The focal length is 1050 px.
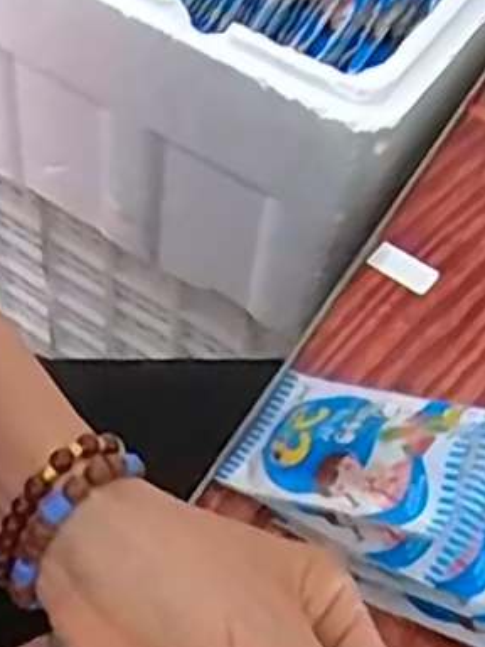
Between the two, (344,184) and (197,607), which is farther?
(344,184)

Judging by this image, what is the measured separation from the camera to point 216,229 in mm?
681

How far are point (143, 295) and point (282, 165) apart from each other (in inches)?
13.08

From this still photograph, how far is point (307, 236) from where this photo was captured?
0.640m

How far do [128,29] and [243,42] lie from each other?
0.069 metres

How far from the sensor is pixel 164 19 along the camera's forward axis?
57.3cm

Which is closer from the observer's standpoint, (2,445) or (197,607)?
(197,607)

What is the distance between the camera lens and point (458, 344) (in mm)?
506

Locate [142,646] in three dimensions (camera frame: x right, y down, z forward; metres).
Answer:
(-0.032, 0.100, 0.335)

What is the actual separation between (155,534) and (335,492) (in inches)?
4.31

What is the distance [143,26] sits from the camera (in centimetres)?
57.7

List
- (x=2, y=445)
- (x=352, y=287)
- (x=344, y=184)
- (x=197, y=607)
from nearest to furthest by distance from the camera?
(x=197, y=607), (x=2, y=445), (x=352, y=287), (x=344, y=184)

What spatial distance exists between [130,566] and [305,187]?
1.057 feet

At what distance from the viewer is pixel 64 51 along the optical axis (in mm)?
633

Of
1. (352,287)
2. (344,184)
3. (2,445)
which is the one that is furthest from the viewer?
(344,184)

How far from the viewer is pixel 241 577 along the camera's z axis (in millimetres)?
331

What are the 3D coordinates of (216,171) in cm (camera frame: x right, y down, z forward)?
(-1.6, -9.4, 63.9)

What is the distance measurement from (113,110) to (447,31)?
0.679 ft

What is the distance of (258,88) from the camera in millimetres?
565

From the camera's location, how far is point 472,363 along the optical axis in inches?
19.74

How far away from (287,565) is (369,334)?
18.6cm

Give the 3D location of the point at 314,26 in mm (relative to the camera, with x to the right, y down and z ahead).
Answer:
(49, -202, 701)
